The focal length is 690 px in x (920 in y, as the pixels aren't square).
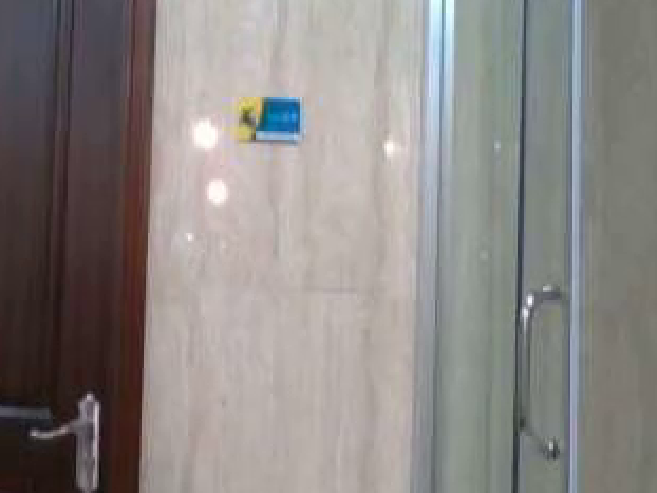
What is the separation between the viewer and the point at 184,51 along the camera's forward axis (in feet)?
4.272

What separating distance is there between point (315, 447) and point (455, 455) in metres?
0.248

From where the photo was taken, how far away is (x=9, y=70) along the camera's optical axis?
4.384 ft

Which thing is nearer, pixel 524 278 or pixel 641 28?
pixel 524 278

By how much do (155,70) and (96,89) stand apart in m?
0.158

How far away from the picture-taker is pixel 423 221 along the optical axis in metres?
1.317

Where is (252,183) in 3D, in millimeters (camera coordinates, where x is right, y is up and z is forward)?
(-146, 87, 1293)

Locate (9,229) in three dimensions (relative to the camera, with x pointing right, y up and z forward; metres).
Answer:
(-0.632, 0.028, 1.298)

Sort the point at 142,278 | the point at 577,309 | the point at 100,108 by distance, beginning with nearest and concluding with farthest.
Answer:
the point at 577,309
the point at 142,278
the point at 100,108

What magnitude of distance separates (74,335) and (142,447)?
235 millimetres

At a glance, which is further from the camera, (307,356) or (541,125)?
(307,356)

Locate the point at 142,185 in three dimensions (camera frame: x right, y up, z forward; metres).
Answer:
(-0.342, 0.084, 1.240)

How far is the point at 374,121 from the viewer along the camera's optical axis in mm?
1345

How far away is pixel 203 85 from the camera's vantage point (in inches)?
51.23

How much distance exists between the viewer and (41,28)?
1.356 m

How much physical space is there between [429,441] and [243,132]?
21.36 inches

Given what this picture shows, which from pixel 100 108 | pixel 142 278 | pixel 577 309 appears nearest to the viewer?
pixel 577 309

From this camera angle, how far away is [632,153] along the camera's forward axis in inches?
55.07

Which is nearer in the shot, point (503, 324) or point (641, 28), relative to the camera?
point (503, 324)

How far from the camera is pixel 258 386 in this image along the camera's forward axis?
124.5cm

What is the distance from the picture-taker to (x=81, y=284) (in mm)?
1307

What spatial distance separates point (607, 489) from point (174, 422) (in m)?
0.793

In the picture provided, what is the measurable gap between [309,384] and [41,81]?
27.56 inches
